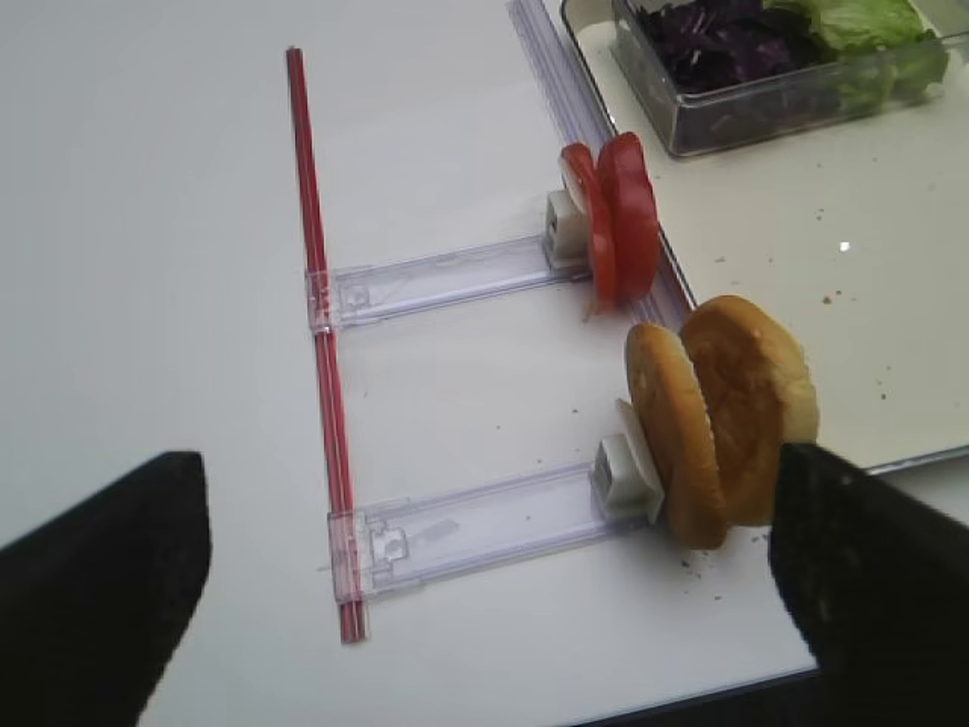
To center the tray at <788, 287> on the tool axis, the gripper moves 15.9 centimeters right and 5.1 centimeters down.
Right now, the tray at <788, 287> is 31.3 centimeters from the gripper tips.
